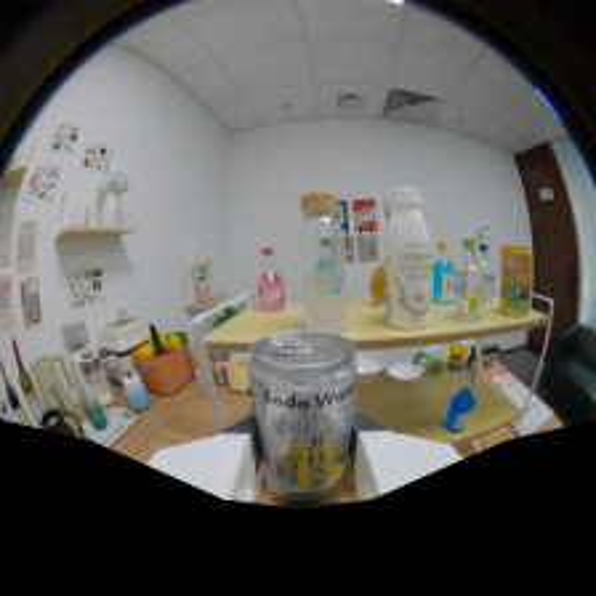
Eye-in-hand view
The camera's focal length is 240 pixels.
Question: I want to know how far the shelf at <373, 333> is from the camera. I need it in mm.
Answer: about 221 millimetres

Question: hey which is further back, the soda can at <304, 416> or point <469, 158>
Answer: point <469, 158>

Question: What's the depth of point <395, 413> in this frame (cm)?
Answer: about 31.9 centimetres

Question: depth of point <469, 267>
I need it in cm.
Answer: about 20.9 centimetres

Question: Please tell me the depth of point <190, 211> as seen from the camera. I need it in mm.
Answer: about 1395 millimetres

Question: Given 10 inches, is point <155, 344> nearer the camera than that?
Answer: no

